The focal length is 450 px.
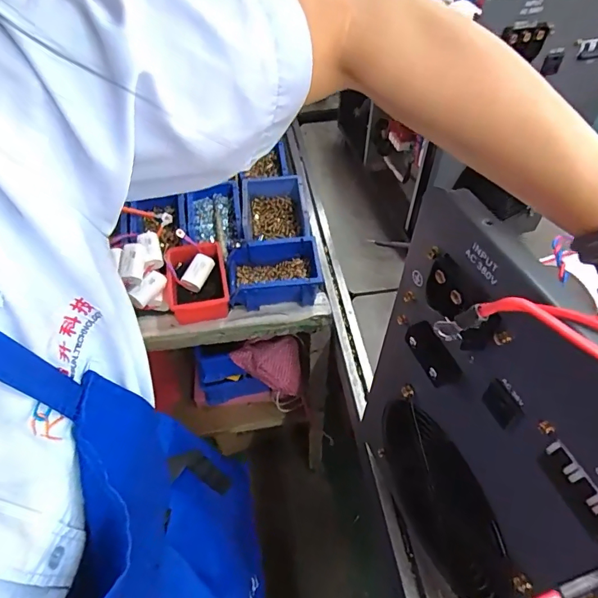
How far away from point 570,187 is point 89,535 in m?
0.335

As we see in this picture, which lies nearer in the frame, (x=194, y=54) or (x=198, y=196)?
(x=194, y=54)

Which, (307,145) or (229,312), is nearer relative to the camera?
(229,312)

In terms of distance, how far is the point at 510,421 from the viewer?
0.953 ft

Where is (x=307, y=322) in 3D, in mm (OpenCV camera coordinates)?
(14, 40, 771)

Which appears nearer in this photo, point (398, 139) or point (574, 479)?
point (574, 479)

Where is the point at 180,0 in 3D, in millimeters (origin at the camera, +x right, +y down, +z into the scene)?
(-59, -147, 221)

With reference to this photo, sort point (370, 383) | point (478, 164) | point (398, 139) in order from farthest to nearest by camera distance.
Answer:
point (398, 139), point (370, 383), point (478, 164)

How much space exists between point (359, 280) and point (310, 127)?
55.9 centimetres

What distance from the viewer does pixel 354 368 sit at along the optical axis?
2.424ft

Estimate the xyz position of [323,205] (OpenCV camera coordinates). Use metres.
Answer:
(0.057, -0.218, 1.040)

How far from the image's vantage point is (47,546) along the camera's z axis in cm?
23.0

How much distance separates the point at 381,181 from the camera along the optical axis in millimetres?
970

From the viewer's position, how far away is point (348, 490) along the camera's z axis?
4.345ft

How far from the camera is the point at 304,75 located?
0.252 metres

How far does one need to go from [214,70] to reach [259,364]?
0.700 m

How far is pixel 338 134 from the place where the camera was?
116.4 centimetres

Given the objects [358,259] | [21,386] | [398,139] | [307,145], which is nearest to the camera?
[21,386]

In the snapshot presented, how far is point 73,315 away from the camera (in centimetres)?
24.9

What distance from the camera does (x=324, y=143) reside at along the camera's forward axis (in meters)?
1.178

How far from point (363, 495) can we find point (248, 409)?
20.02 inches

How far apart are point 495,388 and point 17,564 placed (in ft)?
0.930

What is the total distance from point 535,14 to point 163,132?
0.544 meters
